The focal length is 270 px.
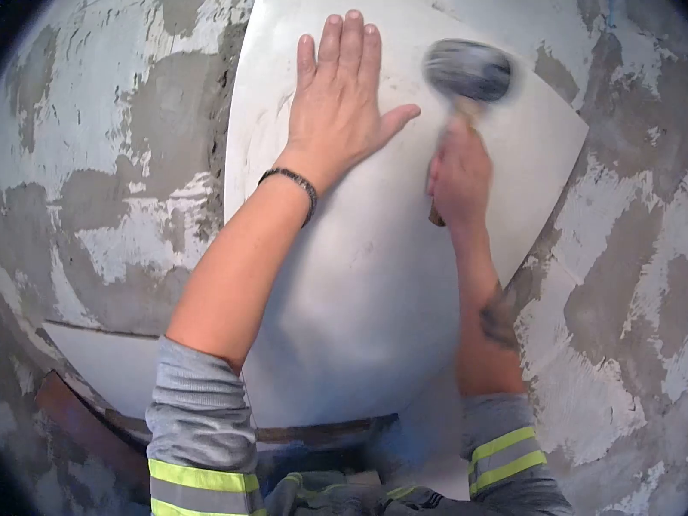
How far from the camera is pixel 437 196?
0.288m

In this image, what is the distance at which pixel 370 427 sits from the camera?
39.12 inches

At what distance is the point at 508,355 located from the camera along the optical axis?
0.863 feet

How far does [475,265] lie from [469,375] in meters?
0.141

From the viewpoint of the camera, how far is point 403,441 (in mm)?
931

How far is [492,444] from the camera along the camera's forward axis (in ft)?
0.665

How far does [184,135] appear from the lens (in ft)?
0.810

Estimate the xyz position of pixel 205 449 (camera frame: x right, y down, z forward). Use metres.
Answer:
(-0.104, 0.137, 0.135)

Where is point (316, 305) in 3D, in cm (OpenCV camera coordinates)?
(-4.8, 8.1, 45.1)

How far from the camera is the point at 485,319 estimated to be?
275 millimetres

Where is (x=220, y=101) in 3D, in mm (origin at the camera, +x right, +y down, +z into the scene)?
(-140, -175, 235)

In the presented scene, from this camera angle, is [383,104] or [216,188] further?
[216,188]

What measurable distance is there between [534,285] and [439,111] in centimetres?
44.3

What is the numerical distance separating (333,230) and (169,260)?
26.0cm

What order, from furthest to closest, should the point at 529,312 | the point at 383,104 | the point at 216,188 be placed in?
1. the point at 529,312
2. the point at 216,188
3. the point at 383,104

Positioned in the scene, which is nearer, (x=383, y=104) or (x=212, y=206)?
(x=383, y=104)

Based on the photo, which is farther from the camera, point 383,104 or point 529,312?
point 529,312

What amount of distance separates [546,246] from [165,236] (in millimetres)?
714

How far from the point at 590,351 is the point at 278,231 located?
555 millimetres

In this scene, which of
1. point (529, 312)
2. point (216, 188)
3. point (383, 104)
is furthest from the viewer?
point (529, 312)

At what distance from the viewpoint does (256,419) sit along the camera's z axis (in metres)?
0.769

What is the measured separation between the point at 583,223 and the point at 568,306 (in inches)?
6.78

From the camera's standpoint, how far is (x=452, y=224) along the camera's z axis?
0.284 meters
